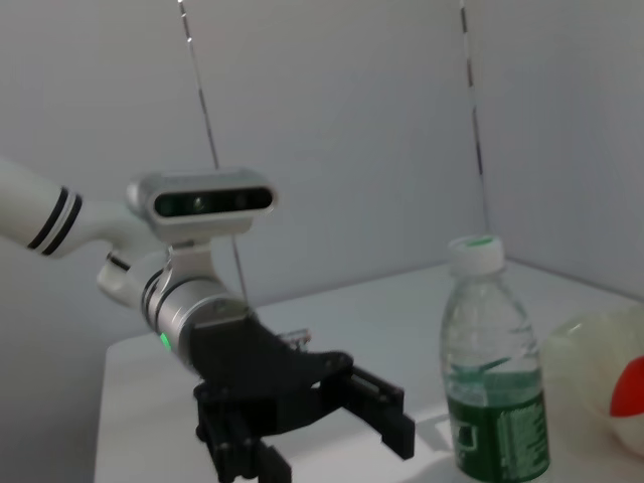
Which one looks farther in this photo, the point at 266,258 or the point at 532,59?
the point at 266,258

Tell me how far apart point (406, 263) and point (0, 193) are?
2.057 ft

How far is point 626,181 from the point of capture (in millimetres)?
683

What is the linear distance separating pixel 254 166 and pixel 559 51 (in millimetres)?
421

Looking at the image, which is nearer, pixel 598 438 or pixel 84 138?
pixel 598 438

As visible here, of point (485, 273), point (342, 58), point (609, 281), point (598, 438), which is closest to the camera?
point (485, 273)

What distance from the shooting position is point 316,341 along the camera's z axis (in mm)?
732

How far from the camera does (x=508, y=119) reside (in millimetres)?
860

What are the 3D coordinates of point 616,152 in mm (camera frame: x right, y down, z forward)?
(321, -101, 686)

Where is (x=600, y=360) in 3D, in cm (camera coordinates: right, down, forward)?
(22.6, 9.8, 51.1)

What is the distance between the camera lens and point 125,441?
1.856ft

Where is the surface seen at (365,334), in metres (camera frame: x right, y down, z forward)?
(0.045, 0.110, 0.731)

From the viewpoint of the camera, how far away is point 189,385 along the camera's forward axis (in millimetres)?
665

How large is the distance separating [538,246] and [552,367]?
409 millimetres

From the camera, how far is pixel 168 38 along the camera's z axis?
80.5cm

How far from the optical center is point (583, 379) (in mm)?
494

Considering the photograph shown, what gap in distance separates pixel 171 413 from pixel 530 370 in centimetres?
38.1

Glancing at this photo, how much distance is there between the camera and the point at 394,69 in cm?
89.3

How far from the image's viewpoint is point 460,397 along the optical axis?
365 mm

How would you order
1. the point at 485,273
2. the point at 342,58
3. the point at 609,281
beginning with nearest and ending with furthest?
the point at 485,273
the point at 609,281
the point at 342,58

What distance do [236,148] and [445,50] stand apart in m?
0.341

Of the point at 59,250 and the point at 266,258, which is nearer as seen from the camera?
the point at 59,250

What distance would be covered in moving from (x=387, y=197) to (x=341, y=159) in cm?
9.5
